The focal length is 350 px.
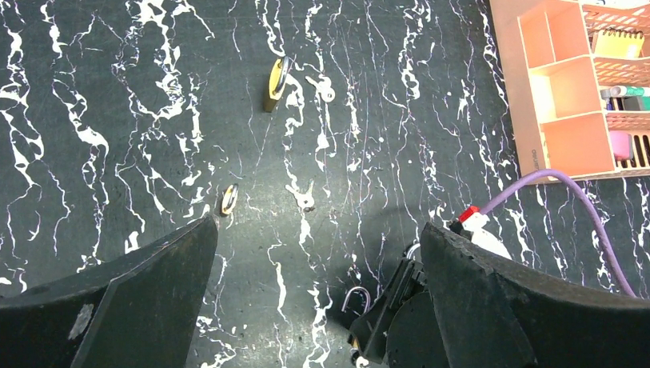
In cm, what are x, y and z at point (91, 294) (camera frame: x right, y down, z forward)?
(-4.8, 2.3, 6.9)

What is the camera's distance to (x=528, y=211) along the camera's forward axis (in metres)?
0.510

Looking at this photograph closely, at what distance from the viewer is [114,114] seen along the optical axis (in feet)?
1.152

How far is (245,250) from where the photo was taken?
373mm

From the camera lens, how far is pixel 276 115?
40.8 centimetres

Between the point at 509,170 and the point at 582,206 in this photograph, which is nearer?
the point at 509,170

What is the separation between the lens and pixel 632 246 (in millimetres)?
571

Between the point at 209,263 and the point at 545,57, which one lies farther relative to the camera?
the point at 545,57

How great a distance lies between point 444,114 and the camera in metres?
0.488

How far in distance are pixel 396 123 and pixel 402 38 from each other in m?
0.128

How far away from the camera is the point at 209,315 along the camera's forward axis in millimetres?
352

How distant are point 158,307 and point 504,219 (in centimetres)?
49.8

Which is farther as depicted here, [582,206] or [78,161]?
[582,206]

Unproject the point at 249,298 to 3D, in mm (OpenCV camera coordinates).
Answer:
(-81, 122, 367)

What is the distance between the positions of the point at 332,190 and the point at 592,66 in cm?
39.7

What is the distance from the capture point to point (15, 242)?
1.011ft

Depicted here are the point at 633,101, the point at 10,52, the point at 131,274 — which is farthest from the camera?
the point at 633,101

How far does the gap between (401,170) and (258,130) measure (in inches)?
7.45

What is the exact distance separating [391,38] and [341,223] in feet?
0.874

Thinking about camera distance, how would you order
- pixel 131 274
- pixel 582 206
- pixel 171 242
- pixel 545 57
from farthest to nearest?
pixel 582 206 > pixel 545 57 > pixel 171 242 > pixel 131 274

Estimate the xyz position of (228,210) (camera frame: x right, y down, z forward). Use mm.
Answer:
(-103, 28, 366)

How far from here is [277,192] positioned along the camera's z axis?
0.394 m

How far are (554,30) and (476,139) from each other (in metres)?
0.202
